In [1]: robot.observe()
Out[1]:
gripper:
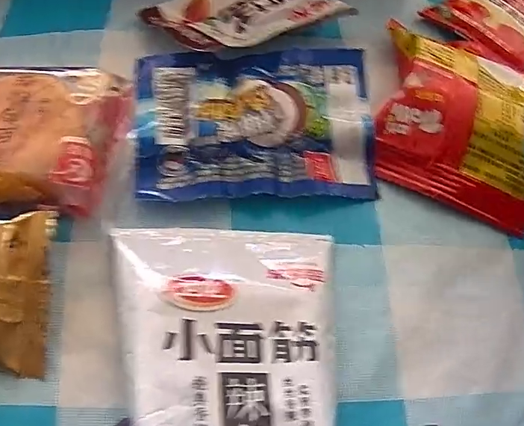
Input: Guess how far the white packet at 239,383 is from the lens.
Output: 146 millimeters
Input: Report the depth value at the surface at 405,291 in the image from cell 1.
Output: 189 millimeters
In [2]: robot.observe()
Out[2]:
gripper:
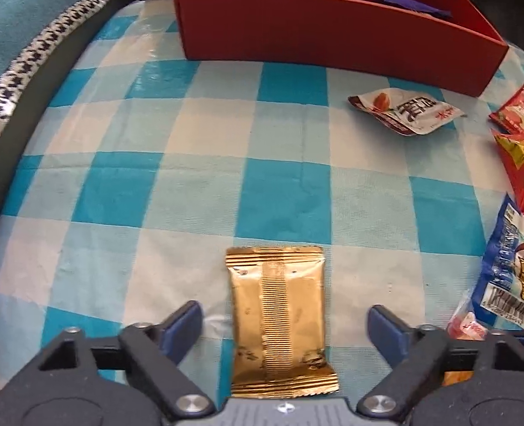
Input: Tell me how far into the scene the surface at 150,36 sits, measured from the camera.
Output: 287 millimeters
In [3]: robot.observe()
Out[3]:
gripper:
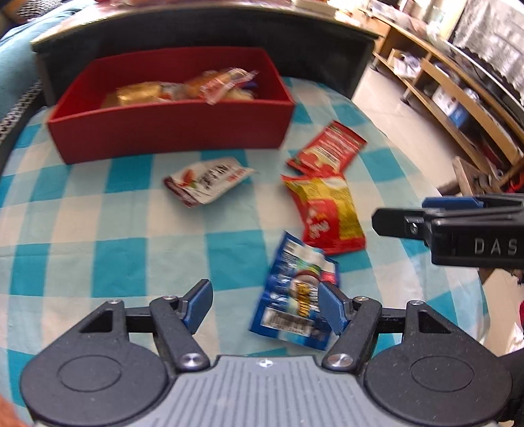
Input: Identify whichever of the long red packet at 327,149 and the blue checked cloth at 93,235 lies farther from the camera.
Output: the long red packet
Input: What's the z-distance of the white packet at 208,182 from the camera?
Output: 247 millimeters
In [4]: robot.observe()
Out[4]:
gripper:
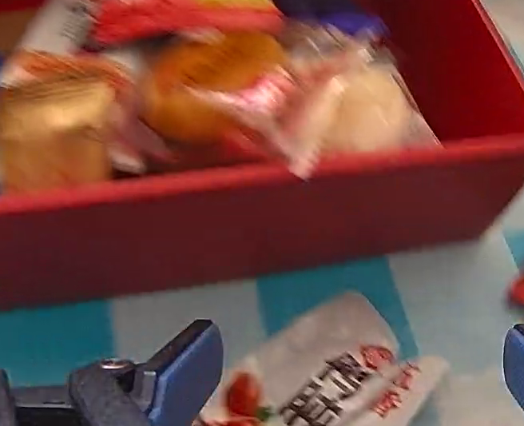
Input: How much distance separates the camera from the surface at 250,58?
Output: 192 millimeters
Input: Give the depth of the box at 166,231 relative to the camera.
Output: 182 millimeters
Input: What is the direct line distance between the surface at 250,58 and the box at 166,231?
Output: 62 millimeters
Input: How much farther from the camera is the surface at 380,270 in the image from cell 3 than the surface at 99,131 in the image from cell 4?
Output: 50 millimeters
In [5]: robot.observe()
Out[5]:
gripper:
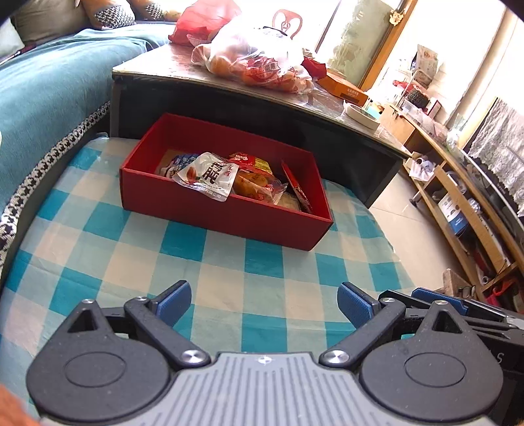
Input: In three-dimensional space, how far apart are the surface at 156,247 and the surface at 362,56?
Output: 3039 millimeters
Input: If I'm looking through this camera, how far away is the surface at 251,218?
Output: 311 millimeters
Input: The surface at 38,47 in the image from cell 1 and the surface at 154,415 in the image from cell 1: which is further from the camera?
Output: the surface at 38,47 in the image from cell 1
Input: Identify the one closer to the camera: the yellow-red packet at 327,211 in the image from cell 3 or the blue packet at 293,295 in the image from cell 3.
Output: the blue packet
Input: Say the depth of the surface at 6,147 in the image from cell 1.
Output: 173 millimeters
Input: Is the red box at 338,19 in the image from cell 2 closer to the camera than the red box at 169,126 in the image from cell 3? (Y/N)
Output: Y
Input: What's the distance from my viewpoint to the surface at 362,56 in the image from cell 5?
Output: 2162 millimeters
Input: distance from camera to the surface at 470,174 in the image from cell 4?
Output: 188 millimeters
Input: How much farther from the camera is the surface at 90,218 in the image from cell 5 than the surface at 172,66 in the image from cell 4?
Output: 62 millimeters
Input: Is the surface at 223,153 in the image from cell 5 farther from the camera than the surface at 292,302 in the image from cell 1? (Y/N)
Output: Y
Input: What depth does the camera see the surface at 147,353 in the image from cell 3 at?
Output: 56 millimeters
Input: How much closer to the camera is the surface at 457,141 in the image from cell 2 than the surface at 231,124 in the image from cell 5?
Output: 192 millimeters
